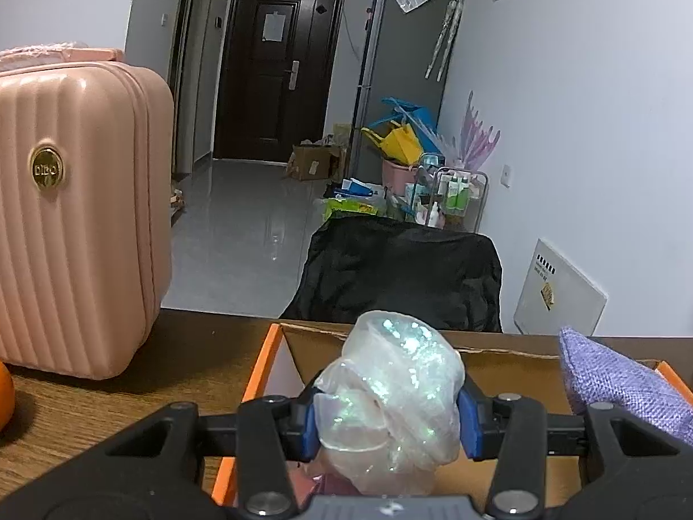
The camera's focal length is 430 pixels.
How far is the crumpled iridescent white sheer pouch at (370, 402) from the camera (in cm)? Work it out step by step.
True size ≈ 4.2 cm
Edge pixels: (313, 399), (457, 408)
Size in pixels = sqrt((457 - 313)^2 + (408 - 399)^2) = 144 px
Depth = focal length * true size / size in pixels = 430 * 4.2 / 144 = 12.5 cm
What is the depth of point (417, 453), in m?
0.114
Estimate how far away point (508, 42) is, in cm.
171.7
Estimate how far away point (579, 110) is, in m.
1.198
